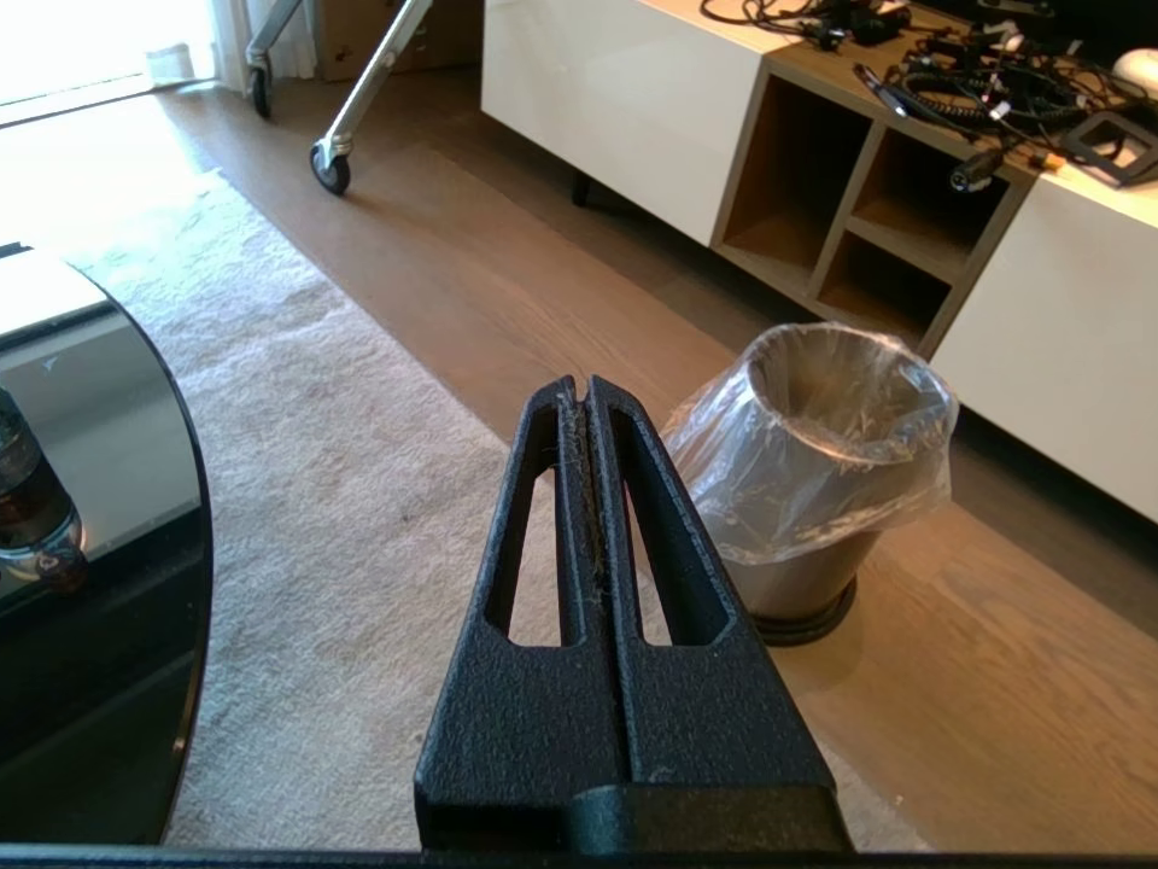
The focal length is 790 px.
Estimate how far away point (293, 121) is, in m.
1.737
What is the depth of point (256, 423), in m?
1.103
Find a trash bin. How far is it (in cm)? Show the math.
Position in the image: (809, 438)
Opposite edges: (729, 368), (877, 536)
Size in the image = sqrt((877 - 729)^2 + (536 - 368)^2) = 224 px
Actual size: about 20.7 cm
Depth = focal length * actual size / size in the image = 790 * 20.7 / 224 = 73.0 cm
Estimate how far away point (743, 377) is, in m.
0.744
